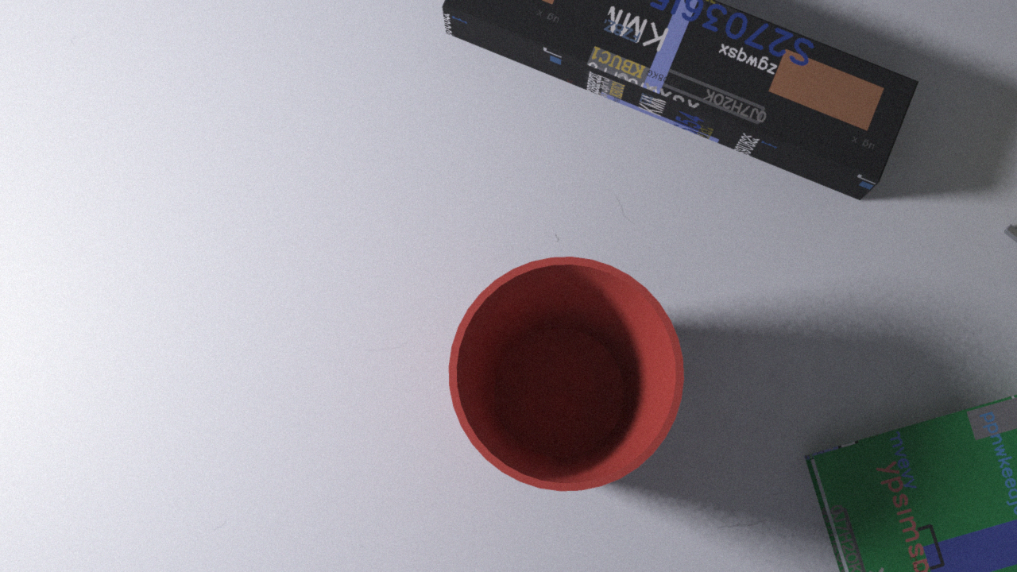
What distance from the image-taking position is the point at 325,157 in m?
0.750

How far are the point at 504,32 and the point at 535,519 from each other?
205 millimetres

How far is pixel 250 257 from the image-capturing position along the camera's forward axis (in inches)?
29.28

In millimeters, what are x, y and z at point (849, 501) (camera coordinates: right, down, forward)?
(141, 89, 708)

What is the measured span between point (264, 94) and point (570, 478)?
231 mm

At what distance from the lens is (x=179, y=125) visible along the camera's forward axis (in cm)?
75.2

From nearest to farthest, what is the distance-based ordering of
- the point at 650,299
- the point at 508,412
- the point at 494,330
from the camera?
the point at 650,299 < the point at 494,330 < the point at 508,412

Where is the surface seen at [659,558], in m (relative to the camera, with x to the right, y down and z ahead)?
(0.064, 0.115, 0.726)

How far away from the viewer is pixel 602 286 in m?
0.661

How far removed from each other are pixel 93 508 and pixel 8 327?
0.087 m

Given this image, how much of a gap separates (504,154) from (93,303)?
0.621 feet

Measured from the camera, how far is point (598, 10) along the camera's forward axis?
71.6 centimetres

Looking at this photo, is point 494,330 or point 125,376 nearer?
point 494,330

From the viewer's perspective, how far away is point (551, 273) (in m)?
0.654

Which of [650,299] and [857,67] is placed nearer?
[650,299]

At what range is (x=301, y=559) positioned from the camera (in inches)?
28.57

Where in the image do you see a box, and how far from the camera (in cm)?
[709,77], 71.2 cm

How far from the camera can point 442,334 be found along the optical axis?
739 mm
